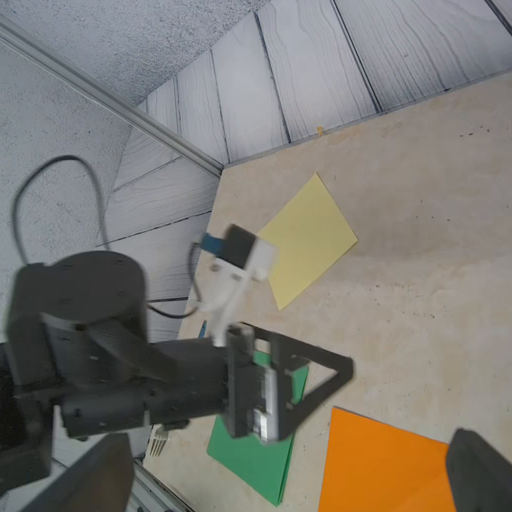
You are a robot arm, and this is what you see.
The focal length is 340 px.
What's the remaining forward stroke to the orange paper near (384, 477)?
approximately 190 mm

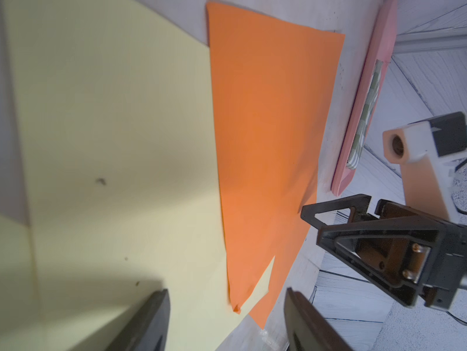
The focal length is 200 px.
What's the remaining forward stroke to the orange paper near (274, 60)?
approximately 68 mm

